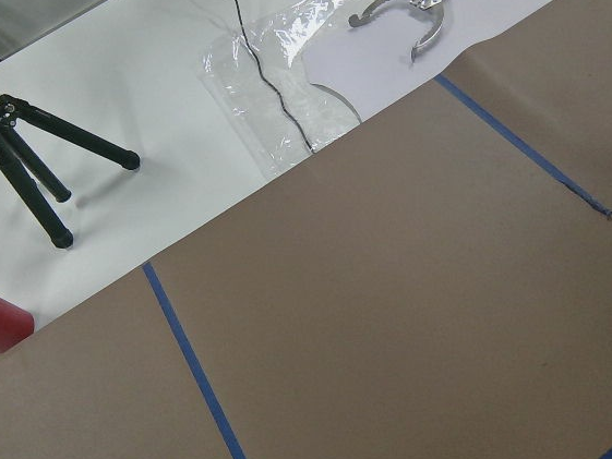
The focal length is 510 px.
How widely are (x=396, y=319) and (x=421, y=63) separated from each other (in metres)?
0.447

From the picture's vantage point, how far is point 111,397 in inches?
19.50

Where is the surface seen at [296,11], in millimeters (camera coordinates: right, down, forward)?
(-17, -376, 877)

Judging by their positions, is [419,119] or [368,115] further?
[368,115]

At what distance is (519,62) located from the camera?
0.585 m

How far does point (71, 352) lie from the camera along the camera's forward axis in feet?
1.737

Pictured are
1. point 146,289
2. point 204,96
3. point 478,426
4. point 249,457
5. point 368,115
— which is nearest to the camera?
point 478,426

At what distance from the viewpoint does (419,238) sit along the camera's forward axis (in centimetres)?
50.5

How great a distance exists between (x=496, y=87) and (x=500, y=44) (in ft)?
0.231

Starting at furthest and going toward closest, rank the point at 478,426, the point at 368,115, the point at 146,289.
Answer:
the point at 368,115 → the point at 146,289 → the point at 478,426

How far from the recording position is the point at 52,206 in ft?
2.547

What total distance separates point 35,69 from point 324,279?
77.7cm

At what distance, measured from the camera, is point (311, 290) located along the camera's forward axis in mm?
504

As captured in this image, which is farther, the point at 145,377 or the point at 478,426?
the point at 145,377

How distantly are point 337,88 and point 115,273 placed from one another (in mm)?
417

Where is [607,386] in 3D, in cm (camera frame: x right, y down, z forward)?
(24.4, 12.7, 40.3)

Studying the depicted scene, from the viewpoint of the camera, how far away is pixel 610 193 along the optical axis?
1.583 ft

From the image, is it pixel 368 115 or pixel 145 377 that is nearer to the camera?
pixel 145 377

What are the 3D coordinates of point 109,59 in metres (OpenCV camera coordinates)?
(-0.355, -0.308, 0.929)

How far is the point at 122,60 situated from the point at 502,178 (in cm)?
71.1

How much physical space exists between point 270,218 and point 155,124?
14.47 inches

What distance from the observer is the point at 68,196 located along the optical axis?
75.6cm

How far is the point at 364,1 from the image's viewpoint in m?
0.851
